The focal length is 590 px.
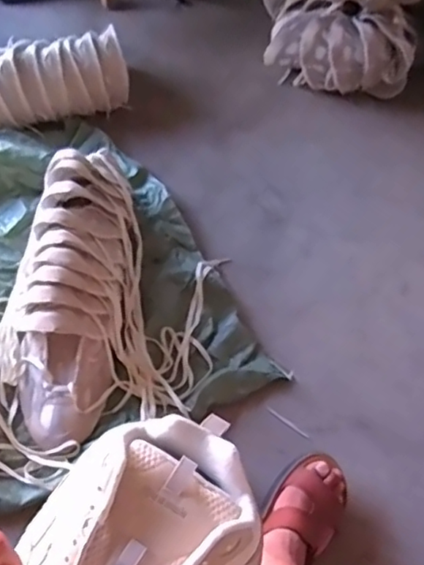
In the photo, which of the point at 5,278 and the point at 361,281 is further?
the point at 361,281

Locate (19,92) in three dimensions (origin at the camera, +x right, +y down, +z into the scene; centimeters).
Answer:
(-39.7, -39.0, 123.3)

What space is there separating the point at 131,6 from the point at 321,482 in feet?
4.426

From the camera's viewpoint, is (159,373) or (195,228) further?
(195,228)

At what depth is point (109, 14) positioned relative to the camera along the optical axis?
1643mm

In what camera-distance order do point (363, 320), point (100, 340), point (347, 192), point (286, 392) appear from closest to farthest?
point (100, 340) < point (286, 392) < point (363, 320) < point (347, 192)

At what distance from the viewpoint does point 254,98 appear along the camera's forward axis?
4.857 feet

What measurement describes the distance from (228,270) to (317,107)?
0.548m

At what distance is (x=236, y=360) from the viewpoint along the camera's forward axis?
101.9 cm

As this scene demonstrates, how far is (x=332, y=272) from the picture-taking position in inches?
47.03

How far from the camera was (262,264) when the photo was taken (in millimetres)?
1189

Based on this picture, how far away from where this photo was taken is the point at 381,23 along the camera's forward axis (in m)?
1.391

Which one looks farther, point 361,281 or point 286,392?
point 361,281

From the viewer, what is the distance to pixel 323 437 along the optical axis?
96.4 centimetres

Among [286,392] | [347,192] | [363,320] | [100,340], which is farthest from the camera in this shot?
[347,192]

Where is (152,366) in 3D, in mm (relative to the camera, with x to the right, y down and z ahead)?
(-100, 141, 975)

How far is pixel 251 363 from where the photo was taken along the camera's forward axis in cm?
101.4

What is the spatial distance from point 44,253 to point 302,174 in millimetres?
679

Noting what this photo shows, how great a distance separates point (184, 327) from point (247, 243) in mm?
267

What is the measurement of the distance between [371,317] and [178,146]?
58.1 cm

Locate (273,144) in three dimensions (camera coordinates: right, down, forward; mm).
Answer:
(139, -315, 1395)

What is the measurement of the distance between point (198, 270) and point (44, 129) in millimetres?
517

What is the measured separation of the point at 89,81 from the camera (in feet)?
4.218
